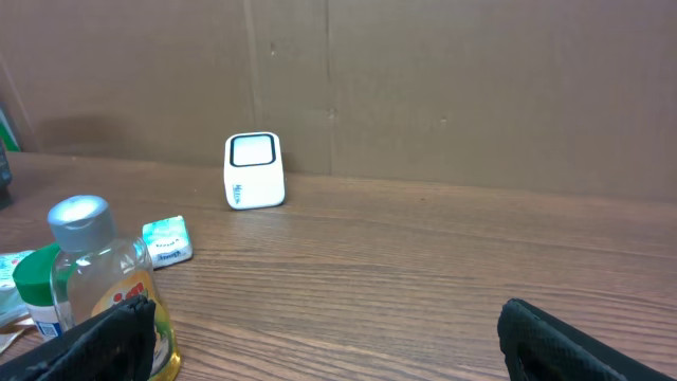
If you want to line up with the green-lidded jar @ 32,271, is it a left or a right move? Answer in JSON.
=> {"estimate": "left"}
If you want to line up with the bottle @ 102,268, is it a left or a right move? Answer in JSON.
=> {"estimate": "left"}
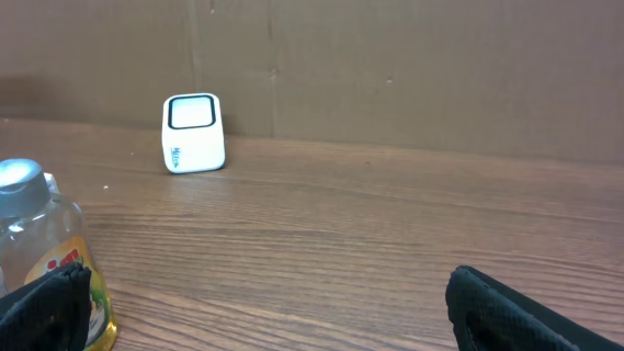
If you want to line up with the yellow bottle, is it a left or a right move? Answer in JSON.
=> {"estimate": "left"}
